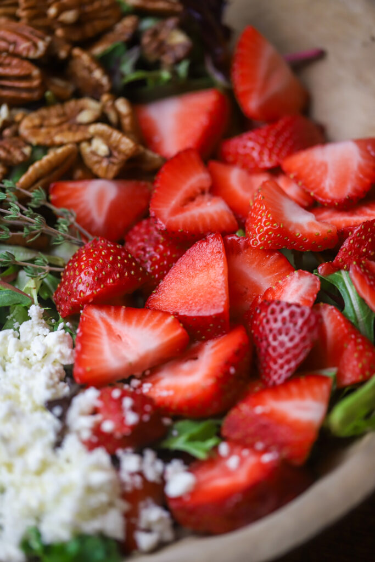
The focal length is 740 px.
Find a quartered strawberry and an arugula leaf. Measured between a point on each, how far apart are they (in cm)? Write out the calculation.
Quartered strawberry: at (235, 489), depth ≈ 19.3 cm
Arugula leaf: at (192, 437), depth ≈ 20.5 cm
Gap across the image ≈ 1.6 cm
Depth gap = 20.5 - 19.3 = 1.2 cm
Distance = sqrt(gap across the image^2 + depth gap^2) = sqrt(1.6^2 + 1.2^2) = 2.0 cm
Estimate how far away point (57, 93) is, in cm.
28.5
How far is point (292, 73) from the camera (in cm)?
31.1
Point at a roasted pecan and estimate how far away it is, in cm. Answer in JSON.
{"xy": [61, 122], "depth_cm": 28.0}
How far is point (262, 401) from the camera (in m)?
0.202
